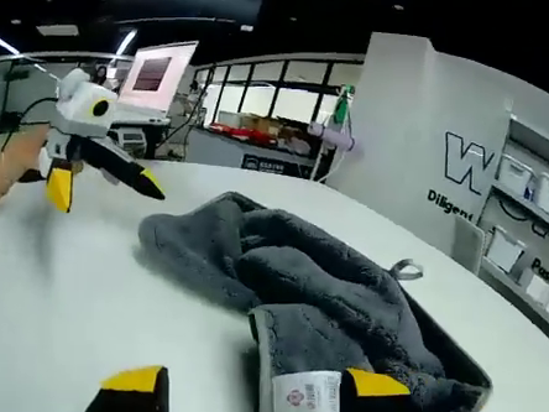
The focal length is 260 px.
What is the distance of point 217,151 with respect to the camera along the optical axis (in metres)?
2.546

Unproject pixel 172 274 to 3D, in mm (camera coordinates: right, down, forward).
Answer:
(-107, 69, 250)

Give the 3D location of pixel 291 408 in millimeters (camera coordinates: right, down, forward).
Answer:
(11, 106, 106)

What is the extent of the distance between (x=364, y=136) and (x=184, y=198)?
251.9 centimetres

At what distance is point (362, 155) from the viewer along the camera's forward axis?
2623 millimetres

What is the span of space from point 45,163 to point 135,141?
335.7cm

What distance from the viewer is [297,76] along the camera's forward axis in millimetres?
4080

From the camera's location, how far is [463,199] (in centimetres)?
198.3

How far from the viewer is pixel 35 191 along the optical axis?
0.314 m

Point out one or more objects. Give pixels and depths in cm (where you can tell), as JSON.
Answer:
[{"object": "tabletop", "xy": [31, 300]}, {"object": "white care label", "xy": [304, 397], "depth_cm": 11.1}]

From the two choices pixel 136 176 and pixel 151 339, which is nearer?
pixel 151 339

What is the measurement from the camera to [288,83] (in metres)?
4.235

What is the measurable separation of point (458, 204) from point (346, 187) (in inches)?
47.27

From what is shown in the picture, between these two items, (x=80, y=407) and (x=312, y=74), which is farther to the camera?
(x=312, y=74)

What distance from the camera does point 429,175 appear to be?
222.0 cm

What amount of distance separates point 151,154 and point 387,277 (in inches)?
32.32

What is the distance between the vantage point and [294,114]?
13.395 ft

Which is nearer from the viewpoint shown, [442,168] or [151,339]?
[151,339]
